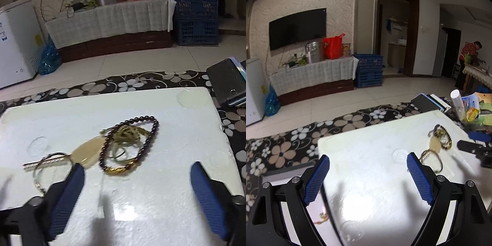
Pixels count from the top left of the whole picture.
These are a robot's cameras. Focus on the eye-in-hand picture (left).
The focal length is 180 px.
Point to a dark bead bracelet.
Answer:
(135, 140)

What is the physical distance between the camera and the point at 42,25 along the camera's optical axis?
1673 millimetres

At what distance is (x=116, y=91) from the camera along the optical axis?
412 mm

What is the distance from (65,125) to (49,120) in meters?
0.033

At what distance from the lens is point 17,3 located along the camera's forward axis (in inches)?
47.56

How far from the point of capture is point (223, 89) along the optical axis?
12.62 inches

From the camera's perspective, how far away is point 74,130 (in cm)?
20.4

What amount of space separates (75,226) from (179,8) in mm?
1651

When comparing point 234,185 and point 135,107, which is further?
point 135,107

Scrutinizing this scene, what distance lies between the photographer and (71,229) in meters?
0.123

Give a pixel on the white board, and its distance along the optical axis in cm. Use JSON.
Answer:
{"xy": [138, 220], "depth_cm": 12.1}

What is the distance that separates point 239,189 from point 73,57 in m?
1.812

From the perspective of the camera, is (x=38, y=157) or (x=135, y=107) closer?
(x=38, y=157)

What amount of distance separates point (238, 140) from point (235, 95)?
97 millimetres

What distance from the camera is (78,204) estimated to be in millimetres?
139

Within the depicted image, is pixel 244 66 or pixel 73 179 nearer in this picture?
pixel 73 179

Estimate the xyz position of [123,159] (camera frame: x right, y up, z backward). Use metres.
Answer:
(0.000, -0.033, -0.160)

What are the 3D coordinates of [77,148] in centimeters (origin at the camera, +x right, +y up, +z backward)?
(-4.6, -2.6, -17.5)

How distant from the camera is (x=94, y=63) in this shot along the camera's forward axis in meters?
1.542
